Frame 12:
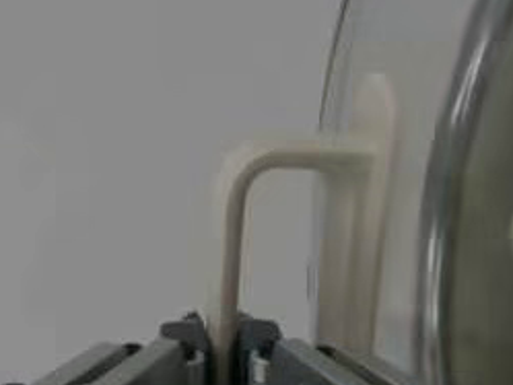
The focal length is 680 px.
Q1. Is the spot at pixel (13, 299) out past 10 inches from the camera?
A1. yep

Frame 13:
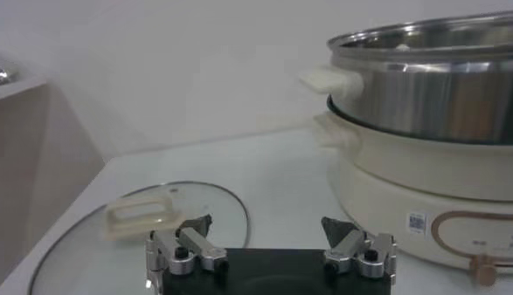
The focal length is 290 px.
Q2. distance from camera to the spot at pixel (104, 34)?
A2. about 23.3 inches

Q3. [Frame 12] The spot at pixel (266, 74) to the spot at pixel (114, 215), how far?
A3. about 6.0 inches

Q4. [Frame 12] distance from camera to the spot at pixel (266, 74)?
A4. about 19.2 inches

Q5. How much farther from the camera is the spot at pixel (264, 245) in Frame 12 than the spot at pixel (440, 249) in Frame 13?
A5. 9.4 inches

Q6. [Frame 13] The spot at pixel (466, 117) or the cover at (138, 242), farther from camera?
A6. the cover at (138, 242)

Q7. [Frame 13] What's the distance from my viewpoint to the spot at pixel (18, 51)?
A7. about 23.6 inches

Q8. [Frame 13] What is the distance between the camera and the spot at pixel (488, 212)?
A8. about 10.0 inches

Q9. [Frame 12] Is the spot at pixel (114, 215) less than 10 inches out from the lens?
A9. nope

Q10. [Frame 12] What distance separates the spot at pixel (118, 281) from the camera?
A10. about 20.1 inches

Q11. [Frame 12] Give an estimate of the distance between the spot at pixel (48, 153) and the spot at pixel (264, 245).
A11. about 6.9 inches

